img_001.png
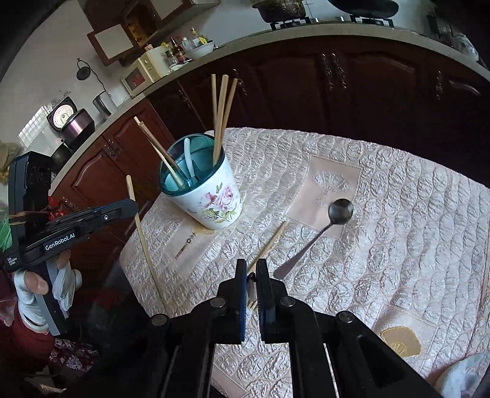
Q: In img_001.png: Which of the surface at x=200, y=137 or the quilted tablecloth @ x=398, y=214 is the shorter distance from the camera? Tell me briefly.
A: Looks like the quilted tablecloth @ x=398, y=214.
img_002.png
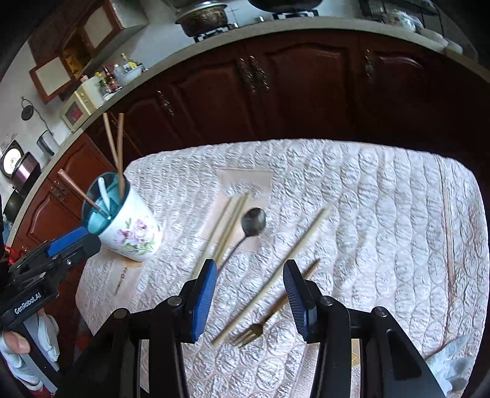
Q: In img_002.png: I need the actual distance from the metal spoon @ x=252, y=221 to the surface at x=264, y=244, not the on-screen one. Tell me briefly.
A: 3.8 centimetres
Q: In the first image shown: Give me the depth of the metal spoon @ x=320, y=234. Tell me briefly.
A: Somewhere near 26.6 centimetres.
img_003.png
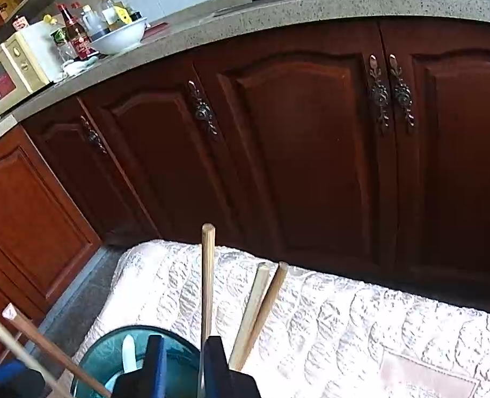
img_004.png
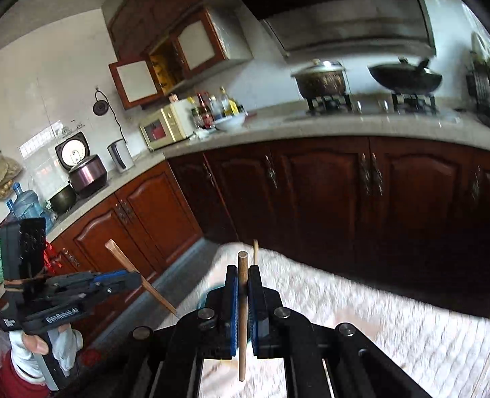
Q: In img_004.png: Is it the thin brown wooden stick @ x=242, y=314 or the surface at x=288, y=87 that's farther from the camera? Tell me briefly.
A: The surface at x=288, y=87 is the farther one.
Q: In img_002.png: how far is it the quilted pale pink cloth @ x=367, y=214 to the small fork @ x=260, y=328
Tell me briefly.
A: Around 20.2 centimetres.
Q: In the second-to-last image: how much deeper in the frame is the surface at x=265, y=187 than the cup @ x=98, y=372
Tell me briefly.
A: About 64.8 centimetres.
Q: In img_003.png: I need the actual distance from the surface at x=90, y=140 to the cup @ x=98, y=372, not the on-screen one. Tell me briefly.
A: It comes to 90.3 centimetres.
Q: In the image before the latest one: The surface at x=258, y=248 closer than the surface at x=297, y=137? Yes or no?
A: No
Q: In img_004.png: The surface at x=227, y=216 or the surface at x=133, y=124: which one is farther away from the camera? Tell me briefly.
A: The more distant is the surface at x=133, y=124.
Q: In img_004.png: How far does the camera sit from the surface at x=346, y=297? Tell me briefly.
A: Somewhere near 33.8 centimetres.
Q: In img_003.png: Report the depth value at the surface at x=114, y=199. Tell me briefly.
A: The surface at x=114, y=199 sits about 113.5 centimetres away.
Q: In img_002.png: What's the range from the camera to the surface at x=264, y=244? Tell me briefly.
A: I'd say 25.4 centimetres.
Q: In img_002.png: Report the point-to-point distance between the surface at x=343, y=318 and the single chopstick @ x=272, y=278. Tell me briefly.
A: Estimated: 16.6 centimetres.
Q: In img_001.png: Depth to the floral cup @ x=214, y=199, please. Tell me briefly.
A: Estimated at 28.2 centimetres.
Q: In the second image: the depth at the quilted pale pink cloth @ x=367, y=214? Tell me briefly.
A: 22.1 centimetres from the camera.
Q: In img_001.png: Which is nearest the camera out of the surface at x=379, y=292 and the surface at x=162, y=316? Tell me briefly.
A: the surface at x=162, y=316
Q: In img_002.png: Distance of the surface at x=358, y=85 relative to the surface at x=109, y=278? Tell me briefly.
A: The distance is about 93.3 centimetres.
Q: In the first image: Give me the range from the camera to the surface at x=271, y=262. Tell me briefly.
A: Looks like 27.1 centimetres.
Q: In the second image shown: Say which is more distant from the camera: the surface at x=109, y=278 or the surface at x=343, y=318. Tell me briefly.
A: The surface at x=109, y=278 lies farther out.
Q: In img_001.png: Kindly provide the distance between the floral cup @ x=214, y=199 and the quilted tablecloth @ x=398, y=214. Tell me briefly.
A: About 29.2 centimetres.
